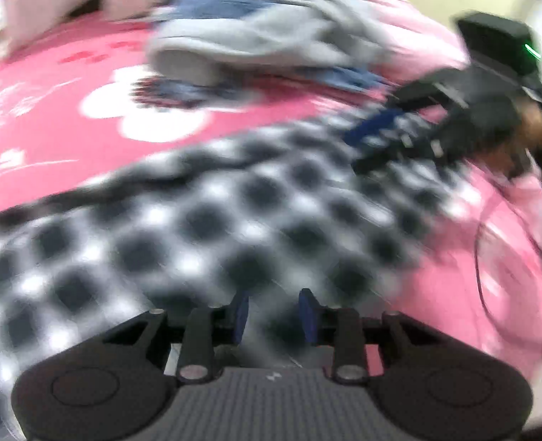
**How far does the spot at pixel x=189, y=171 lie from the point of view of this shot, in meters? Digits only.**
0.239

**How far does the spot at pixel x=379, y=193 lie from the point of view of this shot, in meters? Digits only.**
0.287

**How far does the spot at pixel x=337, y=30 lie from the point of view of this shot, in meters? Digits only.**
0.349

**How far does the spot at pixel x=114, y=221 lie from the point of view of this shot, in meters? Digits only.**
0.194

